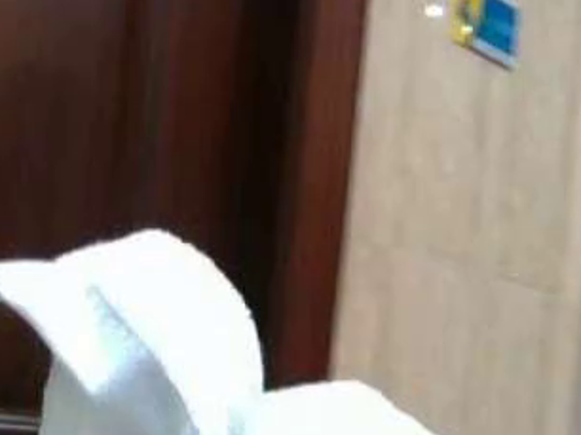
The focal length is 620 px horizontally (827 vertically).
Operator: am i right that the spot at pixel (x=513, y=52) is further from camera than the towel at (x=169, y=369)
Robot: yes
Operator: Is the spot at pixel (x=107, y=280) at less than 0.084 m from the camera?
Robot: no
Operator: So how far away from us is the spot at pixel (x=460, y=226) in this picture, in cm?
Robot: about 85.5 cm
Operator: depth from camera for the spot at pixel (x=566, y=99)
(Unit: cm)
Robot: about 98.8 cm
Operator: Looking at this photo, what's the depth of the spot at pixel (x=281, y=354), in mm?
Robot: about 681 mm
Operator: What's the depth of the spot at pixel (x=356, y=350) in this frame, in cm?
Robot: about 75.6 cm
